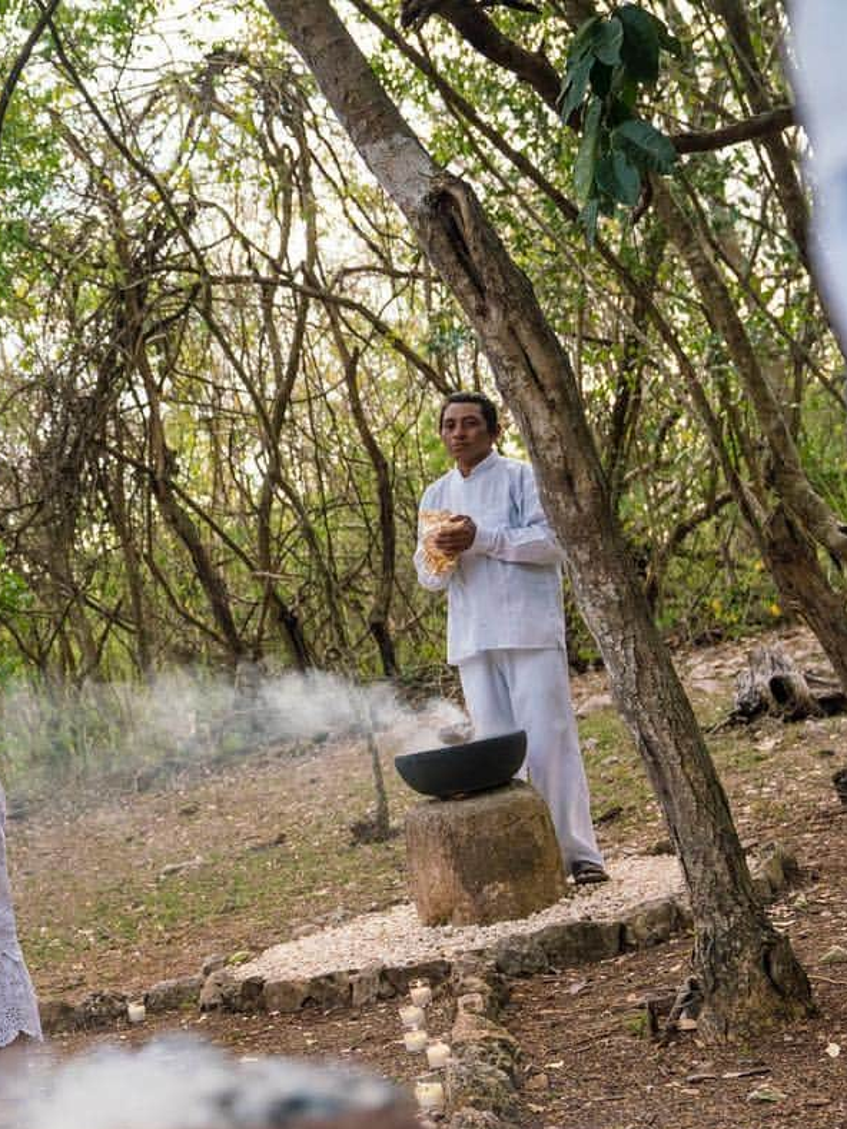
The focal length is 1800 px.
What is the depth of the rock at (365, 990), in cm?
618.0
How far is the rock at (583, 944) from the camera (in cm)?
610.5
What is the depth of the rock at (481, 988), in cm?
570.7
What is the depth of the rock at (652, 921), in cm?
610.9
